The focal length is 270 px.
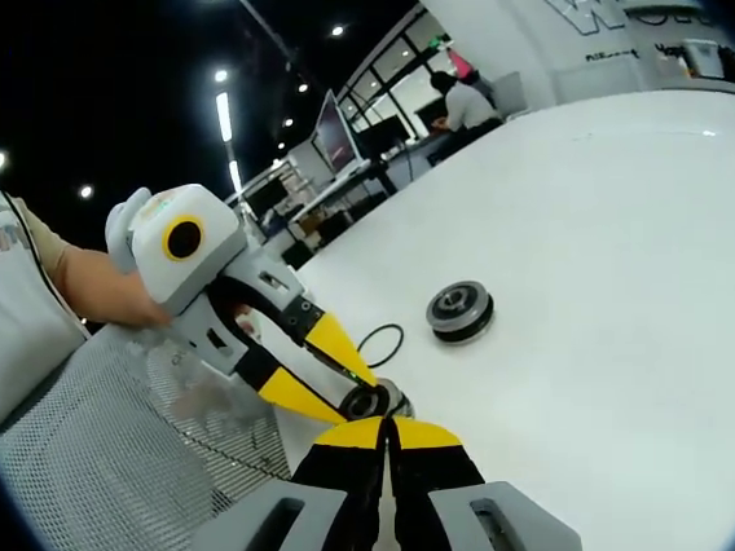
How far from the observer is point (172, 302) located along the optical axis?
0.111 metres

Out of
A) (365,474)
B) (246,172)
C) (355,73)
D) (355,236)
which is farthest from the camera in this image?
(246,172)

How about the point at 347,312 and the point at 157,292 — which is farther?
the point at 347,312

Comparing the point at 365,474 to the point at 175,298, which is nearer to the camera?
the point at 365,474

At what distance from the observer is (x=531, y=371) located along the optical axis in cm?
11.2

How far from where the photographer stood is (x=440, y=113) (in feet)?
9.196

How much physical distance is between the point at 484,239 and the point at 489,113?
2026 millimetres

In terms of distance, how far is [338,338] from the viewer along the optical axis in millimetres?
150

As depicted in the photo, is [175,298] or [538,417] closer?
[538,417]

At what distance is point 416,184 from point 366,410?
25.00 inches

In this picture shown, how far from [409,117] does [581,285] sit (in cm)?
413.9

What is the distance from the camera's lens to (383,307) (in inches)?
10.03

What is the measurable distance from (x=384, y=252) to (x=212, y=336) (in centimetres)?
27.1

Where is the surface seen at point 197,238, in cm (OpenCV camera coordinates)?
(-8.4, -1.8, 11.6)

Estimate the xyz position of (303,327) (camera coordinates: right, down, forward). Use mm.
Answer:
(-36, 29, 150)

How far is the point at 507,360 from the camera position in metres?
0.127

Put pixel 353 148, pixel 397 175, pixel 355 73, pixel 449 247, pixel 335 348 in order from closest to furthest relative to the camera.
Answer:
pixel 335 348 → pixel 449 247 → pixel 353 148 → pixel 397 175 → pixel 355 73

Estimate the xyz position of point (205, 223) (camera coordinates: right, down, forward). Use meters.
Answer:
(-0.082, -0.026, 0.119)

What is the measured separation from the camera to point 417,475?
0.058 meters

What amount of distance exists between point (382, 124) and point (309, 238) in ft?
6.494

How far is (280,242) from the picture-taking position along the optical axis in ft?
11.360

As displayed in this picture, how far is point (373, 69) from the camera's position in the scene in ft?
10.784

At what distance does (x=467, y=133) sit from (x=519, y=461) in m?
2.169
